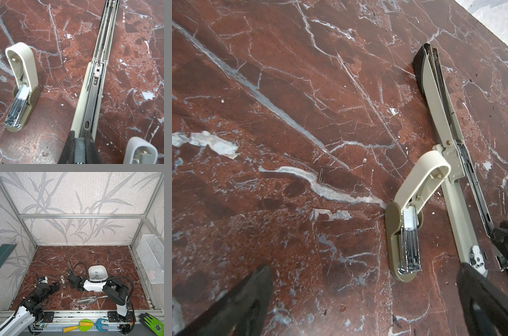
- how far forward along the gripper's axis is the small stapler @ (409, 232) relative to the finger tips
(Unit: millimetres)
= 66
- how far left-right is the small stapler @ (409, 232) relative to the hand
(Unit: millimetres) Count right as positive.
= +42
